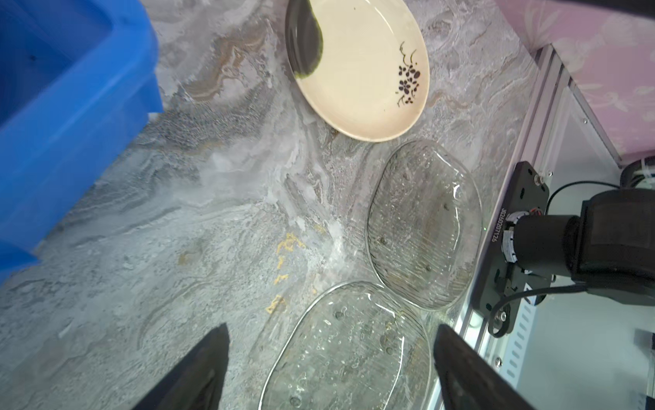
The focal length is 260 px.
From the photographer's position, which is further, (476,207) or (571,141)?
(571,141)

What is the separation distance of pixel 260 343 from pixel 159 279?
82 millimetres

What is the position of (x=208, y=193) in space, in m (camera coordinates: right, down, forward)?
(-0.084, -0.008, 0.187)

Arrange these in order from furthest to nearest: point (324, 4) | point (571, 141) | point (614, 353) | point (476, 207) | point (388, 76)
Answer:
point (614, 353) → point (571, 141) → point (476, 207) → point (388, 76) → point (324, 4)

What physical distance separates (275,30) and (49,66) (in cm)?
14.7

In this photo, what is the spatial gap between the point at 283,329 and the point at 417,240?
15.0 cm

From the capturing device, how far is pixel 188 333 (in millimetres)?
180

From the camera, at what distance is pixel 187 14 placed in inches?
7.23

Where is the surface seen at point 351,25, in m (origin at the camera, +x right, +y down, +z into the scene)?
(0.023, -0.160, 0.240)

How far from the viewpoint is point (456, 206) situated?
29.4 centimetres

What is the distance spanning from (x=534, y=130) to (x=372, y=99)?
11.29 inches

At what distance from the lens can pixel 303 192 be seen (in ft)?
0.714

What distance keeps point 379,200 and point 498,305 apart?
18.9 cm

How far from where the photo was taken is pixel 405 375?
0.254m

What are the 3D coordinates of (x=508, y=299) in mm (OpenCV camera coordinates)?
(207, 100, 300)

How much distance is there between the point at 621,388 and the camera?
0.439 m

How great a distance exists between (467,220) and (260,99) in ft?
0.835

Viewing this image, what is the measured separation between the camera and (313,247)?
0.220 m

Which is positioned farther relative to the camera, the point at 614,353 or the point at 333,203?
the point at 614,353

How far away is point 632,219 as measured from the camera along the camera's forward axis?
0.694ft

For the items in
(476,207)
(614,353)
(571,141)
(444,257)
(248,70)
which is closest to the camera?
(248,70)

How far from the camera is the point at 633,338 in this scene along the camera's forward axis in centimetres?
47.0
